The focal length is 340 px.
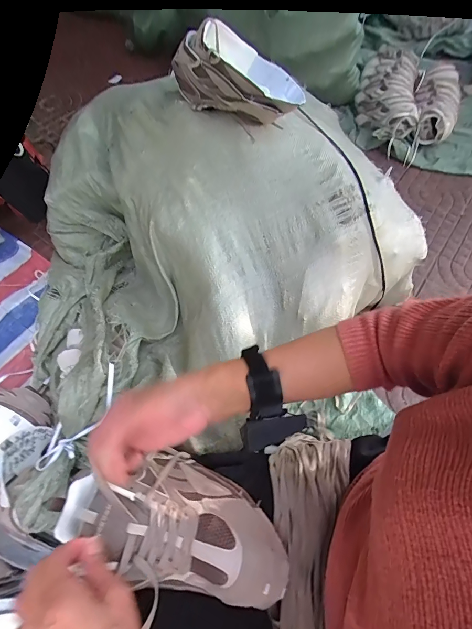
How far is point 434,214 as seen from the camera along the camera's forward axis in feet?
3.81

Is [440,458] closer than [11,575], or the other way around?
[440,458]

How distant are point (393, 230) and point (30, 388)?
86.2cm

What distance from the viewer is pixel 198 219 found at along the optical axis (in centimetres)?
63.4

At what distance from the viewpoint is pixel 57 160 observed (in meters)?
0.84

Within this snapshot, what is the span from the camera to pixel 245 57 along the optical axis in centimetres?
65.5

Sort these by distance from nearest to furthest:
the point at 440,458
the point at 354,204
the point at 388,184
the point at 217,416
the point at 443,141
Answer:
the point at 440,458, the point at 217,416, the point at 354,204, the point at 388,184, the point at 443,141

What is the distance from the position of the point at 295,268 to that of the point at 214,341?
0.673ft

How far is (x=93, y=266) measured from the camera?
85.7 centimetres

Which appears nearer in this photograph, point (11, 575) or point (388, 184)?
point (11, 575)

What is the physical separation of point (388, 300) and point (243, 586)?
74.5 cm

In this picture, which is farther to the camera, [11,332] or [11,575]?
[11,332]

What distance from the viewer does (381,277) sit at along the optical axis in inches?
28.67

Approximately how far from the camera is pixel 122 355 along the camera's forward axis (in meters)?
0.61

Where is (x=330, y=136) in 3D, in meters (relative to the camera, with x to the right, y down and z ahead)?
(0.204, -0.385, 0.734)

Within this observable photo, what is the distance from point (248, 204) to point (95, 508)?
537 millimetres

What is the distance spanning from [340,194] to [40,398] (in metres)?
0.77

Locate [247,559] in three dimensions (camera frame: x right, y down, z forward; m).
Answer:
(0.012, 0.250, 0.348)

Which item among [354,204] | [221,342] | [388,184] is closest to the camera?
[221,342]

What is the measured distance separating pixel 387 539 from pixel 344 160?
26.60 inches

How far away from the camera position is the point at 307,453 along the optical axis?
464 millimetres

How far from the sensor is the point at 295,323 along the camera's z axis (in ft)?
2.10

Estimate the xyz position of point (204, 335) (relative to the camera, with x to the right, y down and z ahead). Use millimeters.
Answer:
(-56, 37, 614)
